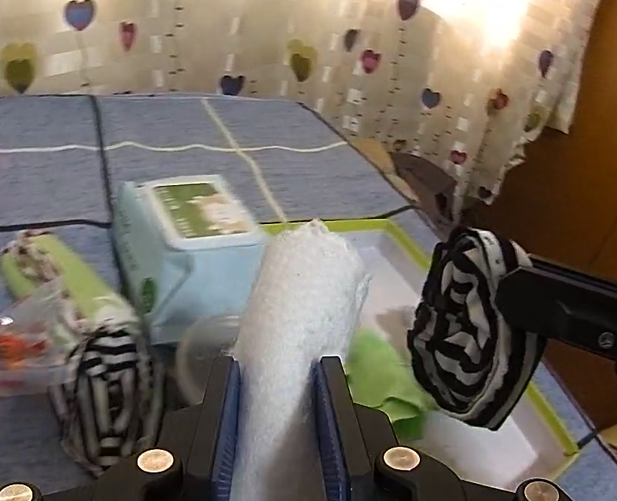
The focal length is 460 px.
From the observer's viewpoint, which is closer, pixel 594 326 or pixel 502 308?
pixel 594 326

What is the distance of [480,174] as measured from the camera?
3.549 ft

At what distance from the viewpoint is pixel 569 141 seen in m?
0.962

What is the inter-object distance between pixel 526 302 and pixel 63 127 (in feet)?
1.765

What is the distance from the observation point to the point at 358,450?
0.082 m

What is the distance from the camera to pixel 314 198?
1.669 ft

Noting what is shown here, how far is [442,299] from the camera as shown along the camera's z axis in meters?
0.161

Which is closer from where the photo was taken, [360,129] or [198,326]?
[198,326]

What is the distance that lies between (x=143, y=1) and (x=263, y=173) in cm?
36.5

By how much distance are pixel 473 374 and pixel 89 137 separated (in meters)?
0.496

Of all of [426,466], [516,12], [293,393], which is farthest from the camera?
[516,12]

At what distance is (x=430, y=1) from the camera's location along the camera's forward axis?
2.777ft

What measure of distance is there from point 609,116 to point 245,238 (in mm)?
973

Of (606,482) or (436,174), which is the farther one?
(436,174)

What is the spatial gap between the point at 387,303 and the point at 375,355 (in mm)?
83

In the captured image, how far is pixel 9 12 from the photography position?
0.472 metres

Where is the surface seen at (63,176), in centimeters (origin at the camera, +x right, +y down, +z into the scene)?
(-24.5, -7.6, 41.6)

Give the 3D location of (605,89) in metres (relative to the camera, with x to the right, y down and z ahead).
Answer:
(0.690, -0.367, 0.860)

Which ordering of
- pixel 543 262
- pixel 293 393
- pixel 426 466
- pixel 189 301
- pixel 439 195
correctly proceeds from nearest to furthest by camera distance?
pixel 426 466
pixel 293 393
pixel 543 262
pixel 189 301
pixel 439 195

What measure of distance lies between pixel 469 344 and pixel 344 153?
483mm

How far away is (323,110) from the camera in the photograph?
0.838 meters

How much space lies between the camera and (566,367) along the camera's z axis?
3.335 ft

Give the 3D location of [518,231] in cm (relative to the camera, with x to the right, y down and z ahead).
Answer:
(54.3, -5.0, 111.1)
